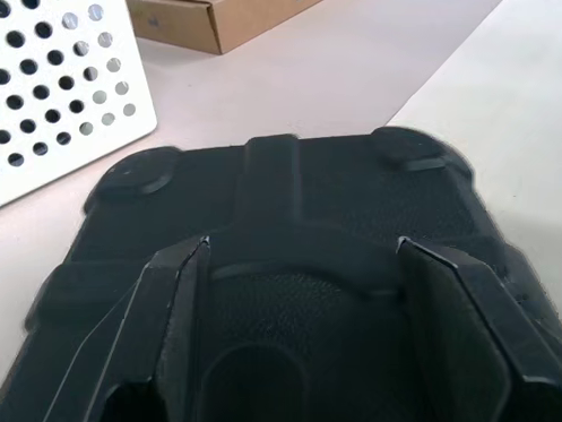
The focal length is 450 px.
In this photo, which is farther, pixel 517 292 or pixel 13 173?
pixel 13 173

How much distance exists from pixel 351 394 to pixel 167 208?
0.071 m

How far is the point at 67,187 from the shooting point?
25.6 centimetres

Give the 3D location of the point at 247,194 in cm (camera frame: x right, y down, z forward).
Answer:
(-0.9, -0.4, 11.9)

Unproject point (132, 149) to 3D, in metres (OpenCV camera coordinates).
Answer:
(-0.092, -0.038, 0.276)

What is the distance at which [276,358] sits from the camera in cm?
8.4

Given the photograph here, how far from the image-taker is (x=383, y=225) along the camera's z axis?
104mm

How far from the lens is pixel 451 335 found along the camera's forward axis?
0.231ft

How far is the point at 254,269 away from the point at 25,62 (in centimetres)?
19.6

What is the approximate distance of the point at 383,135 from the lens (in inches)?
5.19

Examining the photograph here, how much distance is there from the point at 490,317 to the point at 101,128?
0.246 m

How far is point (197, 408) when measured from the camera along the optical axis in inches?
3.02

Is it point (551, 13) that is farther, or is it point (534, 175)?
point (551, 13)

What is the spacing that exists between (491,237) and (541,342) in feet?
0.151

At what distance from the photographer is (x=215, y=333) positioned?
88 millimetres

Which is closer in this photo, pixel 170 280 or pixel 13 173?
pixel 170 280

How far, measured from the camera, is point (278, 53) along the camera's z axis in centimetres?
36.7

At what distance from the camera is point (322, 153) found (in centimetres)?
12.8

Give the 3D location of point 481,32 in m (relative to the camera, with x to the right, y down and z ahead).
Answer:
(0.153, -0.137, 0.349)

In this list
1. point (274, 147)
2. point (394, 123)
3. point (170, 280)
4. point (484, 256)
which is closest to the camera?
point (170, 280)

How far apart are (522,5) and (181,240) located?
0.398 meters

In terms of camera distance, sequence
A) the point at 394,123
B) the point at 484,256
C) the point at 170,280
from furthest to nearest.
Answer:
the point at 394,123 > the point at 484,256 > the point at 170,280

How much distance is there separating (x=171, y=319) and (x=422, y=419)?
45mm
